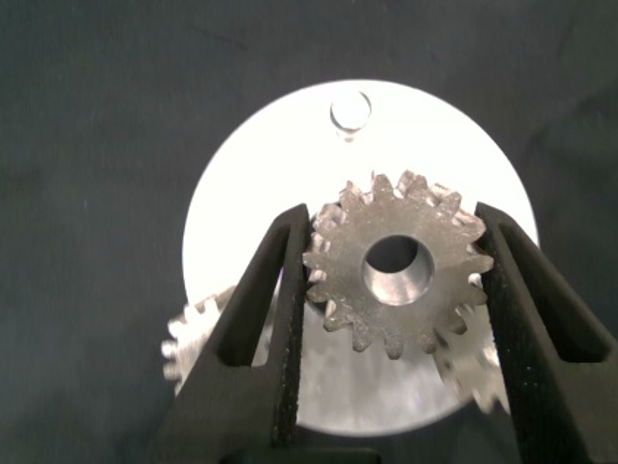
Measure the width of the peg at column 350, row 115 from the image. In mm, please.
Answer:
Approx. 13 mm
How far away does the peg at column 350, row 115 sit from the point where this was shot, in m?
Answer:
Approx. 0.154 m
